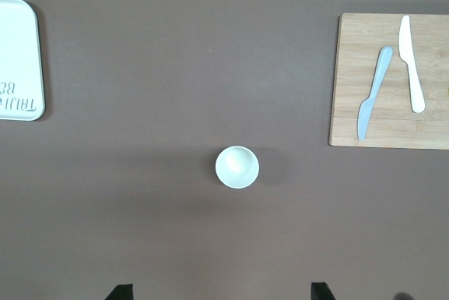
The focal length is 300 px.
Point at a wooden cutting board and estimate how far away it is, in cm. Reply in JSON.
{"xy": [435, 122], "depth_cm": 57.4}
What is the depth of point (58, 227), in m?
0.655
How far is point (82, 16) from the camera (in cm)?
56.1
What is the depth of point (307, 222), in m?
0.636
